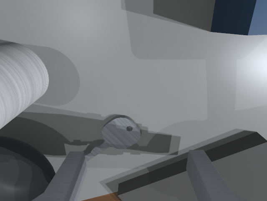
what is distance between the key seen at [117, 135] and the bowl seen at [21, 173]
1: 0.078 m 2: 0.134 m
1
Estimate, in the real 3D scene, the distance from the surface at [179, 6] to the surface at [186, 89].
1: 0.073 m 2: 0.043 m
2
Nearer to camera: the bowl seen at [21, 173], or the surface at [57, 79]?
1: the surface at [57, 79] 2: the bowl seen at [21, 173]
1
